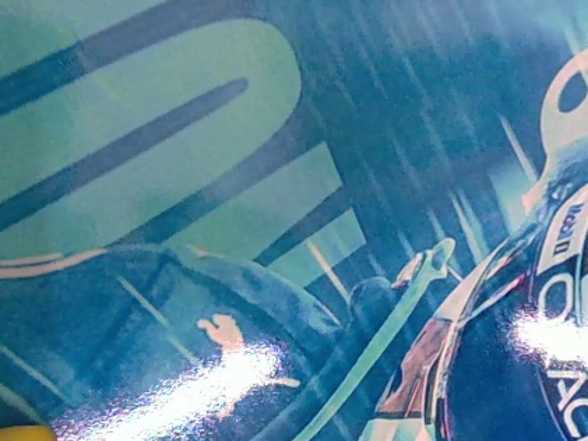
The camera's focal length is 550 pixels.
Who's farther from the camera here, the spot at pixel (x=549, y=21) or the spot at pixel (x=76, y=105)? the spot at pixel (x=549, y=21)
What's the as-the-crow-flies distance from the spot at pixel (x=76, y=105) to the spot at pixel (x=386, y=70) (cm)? roughly 5.6cm
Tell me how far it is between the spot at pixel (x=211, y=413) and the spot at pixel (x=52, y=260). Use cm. roughly 4.2cm
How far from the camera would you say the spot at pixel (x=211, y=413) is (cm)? roughly 10.5cm
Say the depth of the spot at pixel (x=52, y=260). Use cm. roughly 8.6cm
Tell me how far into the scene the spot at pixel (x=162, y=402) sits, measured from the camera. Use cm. roughly 9.9cm
